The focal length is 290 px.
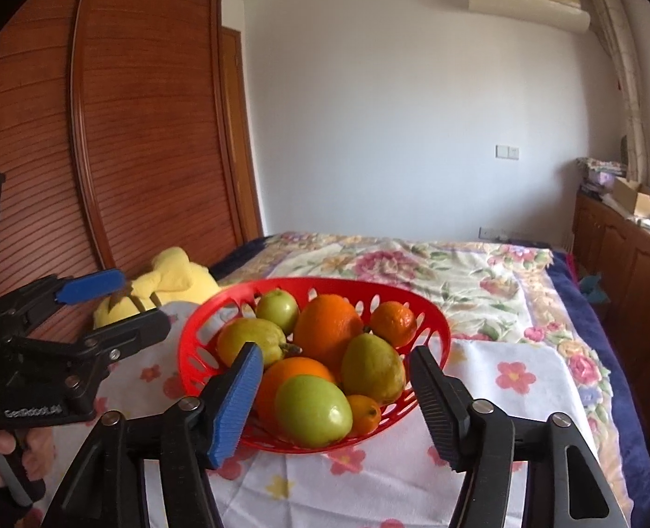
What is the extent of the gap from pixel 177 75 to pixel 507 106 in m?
1.87

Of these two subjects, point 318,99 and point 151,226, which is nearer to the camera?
point 151,226

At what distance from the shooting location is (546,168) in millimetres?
1444

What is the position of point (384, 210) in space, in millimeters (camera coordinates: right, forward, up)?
(436, 2058, 397)

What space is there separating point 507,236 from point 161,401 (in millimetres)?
2149

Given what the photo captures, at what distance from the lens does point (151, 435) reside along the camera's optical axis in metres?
0.06

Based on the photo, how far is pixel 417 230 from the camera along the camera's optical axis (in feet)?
6.65

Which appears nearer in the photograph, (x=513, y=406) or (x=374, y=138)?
(x=513, y=406)

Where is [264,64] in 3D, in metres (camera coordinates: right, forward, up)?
(-0.489, 1.841, 1.577)

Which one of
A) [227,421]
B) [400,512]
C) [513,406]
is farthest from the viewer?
[513,406]

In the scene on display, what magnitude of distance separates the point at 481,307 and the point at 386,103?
151.6 centimetres

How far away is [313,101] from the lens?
73.58 inches

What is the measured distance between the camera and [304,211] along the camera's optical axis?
2.31 m

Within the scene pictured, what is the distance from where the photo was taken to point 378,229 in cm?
214.3

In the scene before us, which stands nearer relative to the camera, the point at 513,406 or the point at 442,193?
the point at 513,406

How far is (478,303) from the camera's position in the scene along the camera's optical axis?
84.4 cm

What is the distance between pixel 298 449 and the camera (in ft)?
0.49

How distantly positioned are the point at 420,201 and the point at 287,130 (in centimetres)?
114.0

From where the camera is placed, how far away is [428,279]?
103.0 centimetres

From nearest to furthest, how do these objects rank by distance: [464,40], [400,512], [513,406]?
[400,512] → [513,406] → [464,40]

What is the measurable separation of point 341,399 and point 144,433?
12.9 centimetres

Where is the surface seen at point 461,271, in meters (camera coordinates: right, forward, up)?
(0.540, 1.049, -0.026)

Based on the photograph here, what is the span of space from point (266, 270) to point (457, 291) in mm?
728
